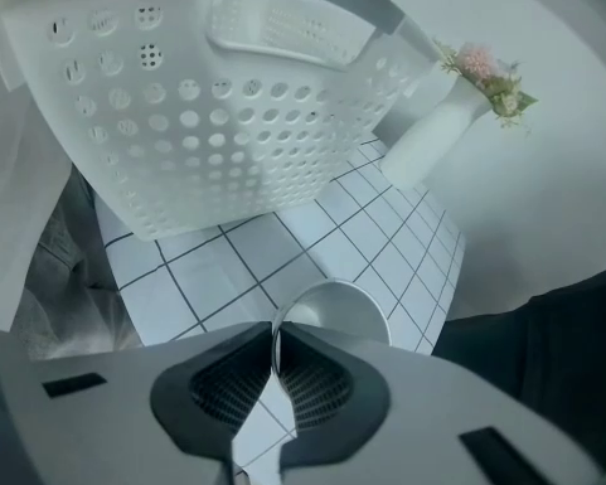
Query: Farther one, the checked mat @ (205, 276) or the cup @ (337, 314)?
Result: The checked mat lies farther out.
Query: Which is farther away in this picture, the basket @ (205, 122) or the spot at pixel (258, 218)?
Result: That would be the spot at pixel (258, 218).
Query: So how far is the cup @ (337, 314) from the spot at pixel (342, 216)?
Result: Looks like 0.176 m.
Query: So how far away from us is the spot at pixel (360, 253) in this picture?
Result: 0.273 m from the camera.
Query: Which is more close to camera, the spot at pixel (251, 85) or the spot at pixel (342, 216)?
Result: That would be the spot at pixel (251, 85).
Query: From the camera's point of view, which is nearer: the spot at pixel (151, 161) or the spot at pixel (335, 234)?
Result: The closer one is the spot at pixel (151, 161).
